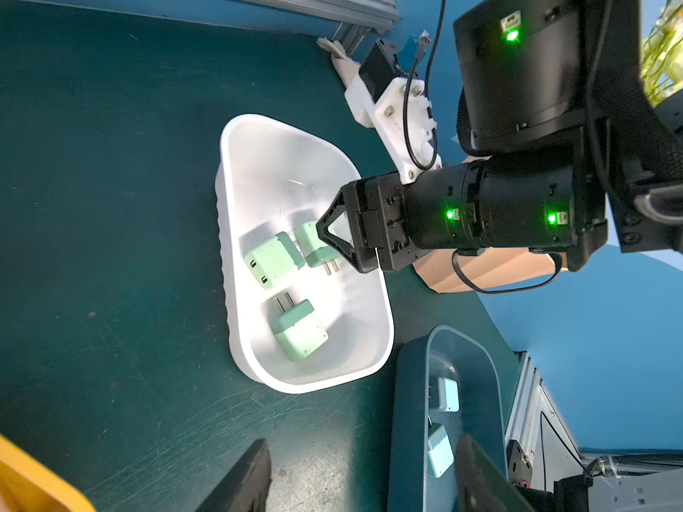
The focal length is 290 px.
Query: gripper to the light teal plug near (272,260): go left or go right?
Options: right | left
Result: left
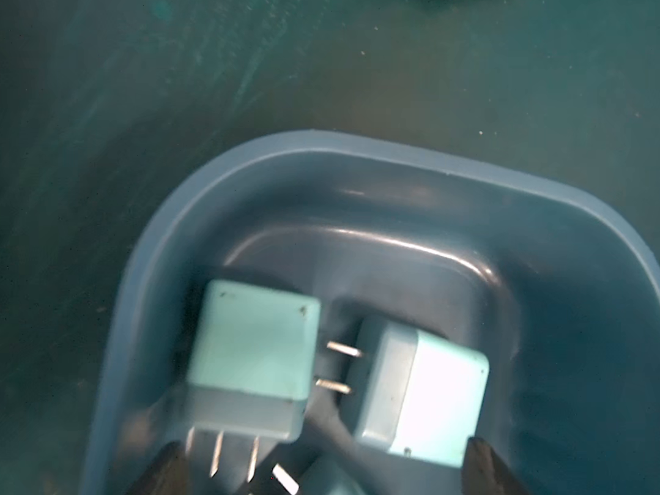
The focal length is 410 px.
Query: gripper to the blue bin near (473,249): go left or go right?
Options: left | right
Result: right
